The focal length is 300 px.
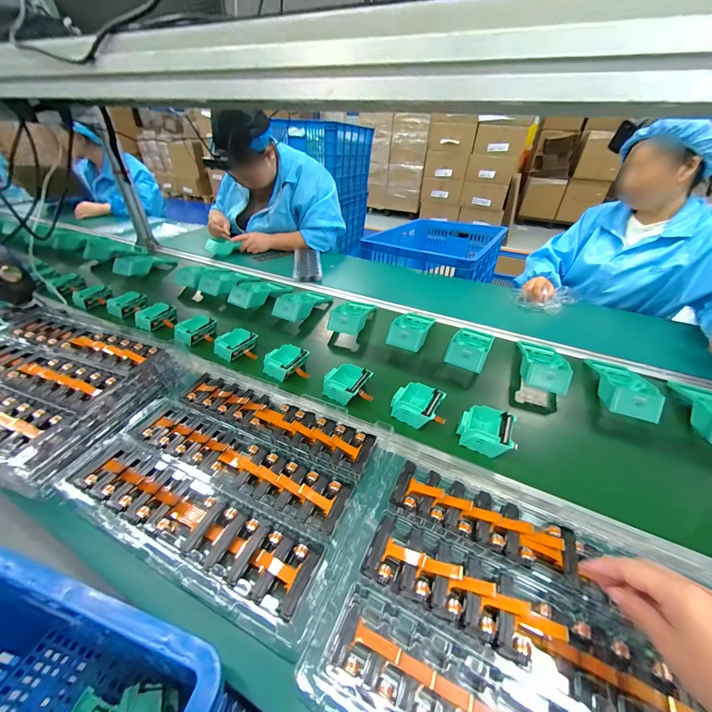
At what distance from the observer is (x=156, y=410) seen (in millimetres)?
502

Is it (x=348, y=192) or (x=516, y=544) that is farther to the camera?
(x=348, y=192)

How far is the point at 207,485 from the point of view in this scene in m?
0.40

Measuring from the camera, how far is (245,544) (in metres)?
0.35

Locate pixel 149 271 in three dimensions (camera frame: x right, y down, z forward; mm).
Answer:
(-716, -294, 1054)

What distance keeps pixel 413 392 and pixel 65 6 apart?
43.87 inches

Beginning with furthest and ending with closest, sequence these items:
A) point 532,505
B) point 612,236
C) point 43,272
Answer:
point 612,236, point 43,272, point 532,505

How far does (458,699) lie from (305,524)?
204 millimetres

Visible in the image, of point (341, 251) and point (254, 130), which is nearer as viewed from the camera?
point (254, 130)

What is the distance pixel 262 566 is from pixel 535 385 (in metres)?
0.57

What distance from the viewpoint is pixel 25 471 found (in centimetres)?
38.1

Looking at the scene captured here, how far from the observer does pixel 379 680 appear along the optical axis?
0.28 m

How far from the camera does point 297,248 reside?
1.21 meters

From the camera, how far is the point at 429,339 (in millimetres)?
777

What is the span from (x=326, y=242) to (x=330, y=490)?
3.461 ft

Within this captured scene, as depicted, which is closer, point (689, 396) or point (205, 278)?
point (689, 396)

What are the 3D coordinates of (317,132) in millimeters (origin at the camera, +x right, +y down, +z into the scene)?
(-231, -1328, 1810)

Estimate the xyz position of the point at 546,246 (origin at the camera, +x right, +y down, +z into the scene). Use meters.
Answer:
(0.699, -0.402, 1.115)

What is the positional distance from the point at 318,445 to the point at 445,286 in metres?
1.00

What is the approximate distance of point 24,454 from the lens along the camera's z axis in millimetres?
382

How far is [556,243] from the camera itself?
111.4cm

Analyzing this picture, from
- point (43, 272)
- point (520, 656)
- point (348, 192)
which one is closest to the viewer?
point (520, 656)

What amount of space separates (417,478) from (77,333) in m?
0.69
